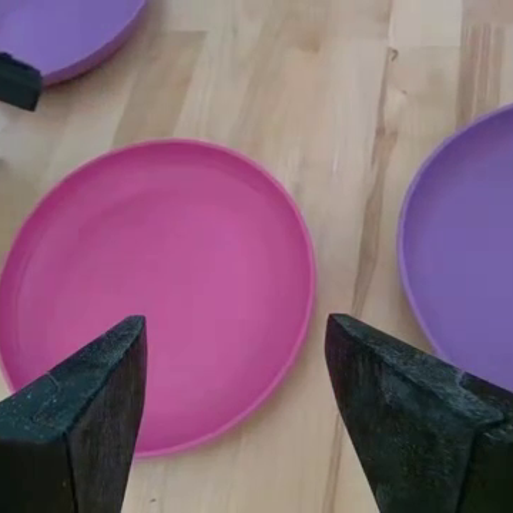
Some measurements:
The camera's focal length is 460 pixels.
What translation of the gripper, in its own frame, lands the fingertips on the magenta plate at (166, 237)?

left by 3.0 cm; down by 3.1 cm; forward by 18.6 cm

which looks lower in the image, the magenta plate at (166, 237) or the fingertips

the fingertips

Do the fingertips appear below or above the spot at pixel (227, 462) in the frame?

above

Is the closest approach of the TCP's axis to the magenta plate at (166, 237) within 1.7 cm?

nope

